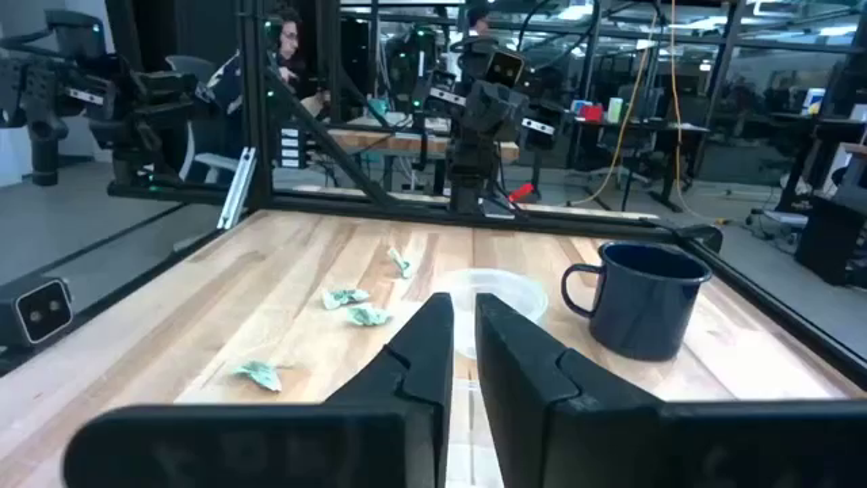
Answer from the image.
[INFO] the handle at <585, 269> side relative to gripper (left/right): right
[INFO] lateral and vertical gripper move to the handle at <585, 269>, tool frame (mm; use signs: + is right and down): 148, 128
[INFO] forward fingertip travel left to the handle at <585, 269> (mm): 321
